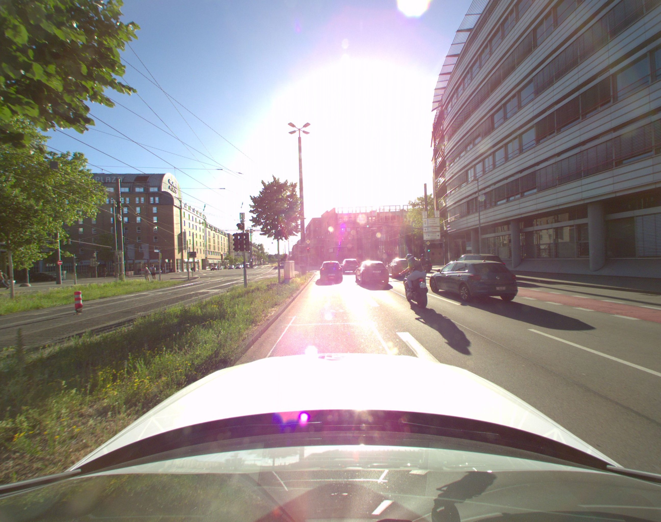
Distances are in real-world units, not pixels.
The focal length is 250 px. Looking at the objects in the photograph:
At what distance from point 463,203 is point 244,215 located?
23487 mm

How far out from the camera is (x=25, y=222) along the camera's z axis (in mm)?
13853

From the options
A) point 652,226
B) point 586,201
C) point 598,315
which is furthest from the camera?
point 586,201

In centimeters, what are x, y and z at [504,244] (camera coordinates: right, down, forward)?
(1814, -161, 2647)

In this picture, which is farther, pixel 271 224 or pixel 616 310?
pixel 271 224

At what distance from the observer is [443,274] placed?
33.9ft

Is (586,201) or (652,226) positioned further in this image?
(586,201)

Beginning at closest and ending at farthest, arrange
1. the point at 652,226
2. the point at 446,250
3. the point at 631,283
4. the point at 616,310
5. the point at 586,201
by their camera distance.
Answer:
the point at 616,310 → the point at 631,283 → the point at 652,226 → the point at 586,201 → the point at 446,250

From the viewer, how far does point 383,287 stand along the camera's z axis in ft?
43.5

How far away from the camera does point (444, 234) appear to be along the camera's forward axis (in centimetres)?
3637

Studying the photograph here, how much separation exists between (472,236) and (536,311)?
71.3ft

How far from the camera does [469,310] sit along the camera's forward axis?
7254mm

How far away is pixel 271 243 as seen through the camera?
168 feet

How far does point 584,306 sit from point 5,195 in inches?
978

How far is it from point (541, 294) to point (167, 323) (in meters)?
13.0

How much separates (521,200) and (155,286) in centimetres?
2880

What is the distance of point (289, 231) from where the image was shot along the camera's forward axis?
44.4ft

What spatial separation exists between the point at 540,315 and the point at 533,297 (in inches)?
144

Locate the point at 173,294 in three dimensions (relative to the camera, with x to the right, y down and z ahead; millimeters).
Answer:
(-9544, 2012, 14624)

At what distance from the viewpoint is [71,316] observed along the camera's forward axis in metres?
8.68

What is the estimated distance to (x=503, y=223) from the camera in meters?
22.6

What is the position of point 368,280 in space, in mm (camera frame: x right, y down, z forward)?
(2030, 1244, 15025)

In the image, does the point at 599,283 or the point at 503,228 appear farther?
the point at 503,228
